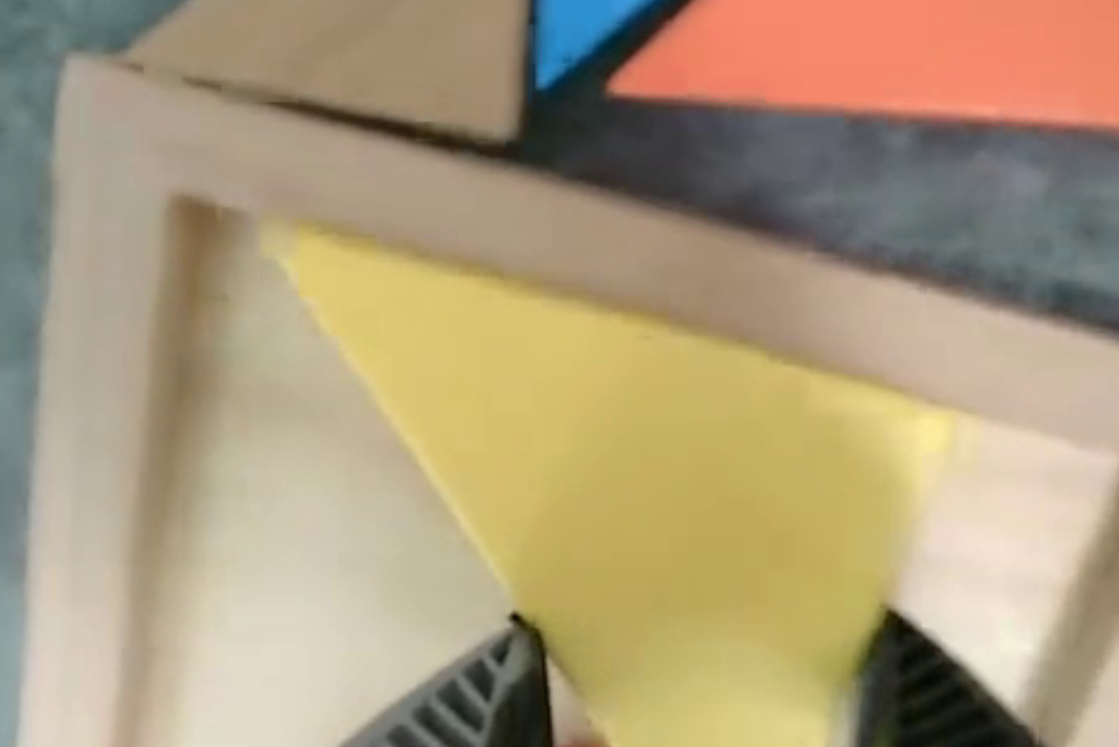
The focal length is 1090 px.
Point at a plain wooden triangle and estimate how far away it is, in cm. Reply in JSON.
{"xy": [373, 18], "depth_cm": 9.4}
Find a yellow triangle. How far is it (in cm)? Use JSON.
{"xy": [640, 478], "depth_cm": 11.2}
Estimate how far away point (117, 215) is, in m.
0.101
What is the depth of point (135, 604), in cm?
11.8
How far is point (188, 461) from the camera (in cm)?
11.5
